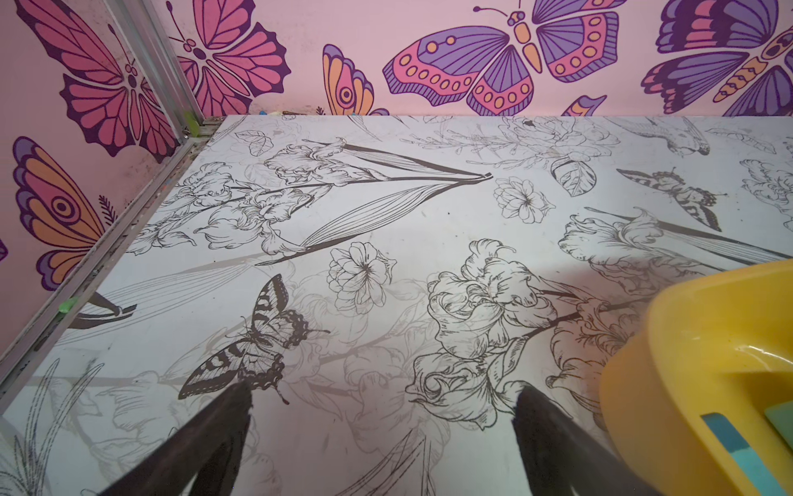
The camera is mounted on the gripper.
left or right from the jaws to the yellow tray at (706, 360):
right
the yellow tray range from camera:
17.6 cm
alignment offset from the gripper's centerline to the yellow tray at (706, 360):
20.2 cm right / 5.3 cm down
